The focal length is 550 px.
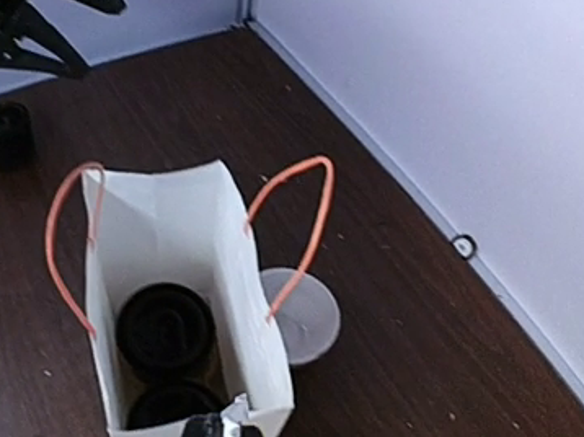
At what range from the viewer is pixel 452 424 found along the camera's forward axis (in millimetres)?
601

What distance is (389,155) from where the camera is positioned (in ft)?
2.82

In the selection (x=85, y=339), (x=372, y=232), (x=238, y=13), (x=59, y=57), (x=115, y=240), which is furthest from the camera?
(x=238, y=13)

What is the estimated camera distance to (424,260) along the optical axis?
0.74m

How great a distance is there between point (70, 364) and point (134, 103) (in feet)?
1.46

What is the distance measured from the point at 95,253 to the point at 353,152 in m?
0.52

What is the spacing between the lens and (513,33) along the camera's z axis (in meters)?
0.58

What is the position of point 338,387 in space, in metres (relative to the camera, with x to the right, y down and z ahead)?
(0.055, 0.192, 0.614)

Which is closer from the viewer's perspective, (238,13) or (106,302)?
(106,302)

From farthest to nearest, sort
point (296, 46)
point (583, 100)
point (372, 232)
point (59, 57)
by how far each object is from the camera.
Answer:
point (296, 46) → point (372, 232) → point (583, 100) → point (59, 57)

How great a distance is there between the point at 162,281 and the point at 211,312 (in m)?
0.06

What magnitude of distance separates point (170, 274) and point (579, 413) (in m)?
0.54

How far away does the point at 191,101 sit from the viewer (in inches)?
34.23

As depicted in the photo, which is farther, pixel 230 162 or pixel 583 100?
pixel 230 162

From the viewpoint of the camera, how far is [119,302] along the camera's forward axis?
1.623 feet

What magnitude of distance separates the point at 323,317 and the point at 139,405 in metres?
0.24

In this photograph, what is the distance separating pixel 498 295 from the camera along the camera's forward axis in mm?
728

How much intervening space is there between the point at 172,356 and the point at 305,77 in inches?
24.40

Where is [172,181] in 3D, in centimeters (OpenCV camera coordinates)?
(-9.4, -2.8, 42.6)

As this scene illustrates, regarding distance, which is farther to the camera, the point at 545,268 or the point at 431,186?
the point at 431,186

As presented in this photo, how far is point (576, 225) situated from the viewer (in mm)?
605

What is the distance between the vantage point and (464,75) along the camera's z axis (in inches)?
26.55

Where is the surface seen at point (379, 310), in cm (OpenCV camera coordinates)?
(10.9, 11.5, 68.2)
